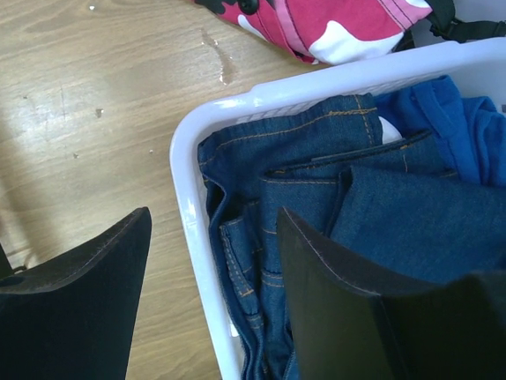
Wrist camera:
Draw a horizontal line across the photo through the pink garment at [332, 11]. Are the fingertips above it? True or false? False.
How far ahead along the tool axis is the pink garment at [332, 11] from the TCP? 179 millimetres from the fingertips.
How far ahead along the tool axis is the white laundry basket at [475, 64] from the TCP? 126 millimetres from the fingertips.
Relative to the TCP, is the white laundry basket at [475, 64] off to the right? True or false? true
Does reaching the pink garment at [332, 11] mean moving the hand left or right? Looks like right.
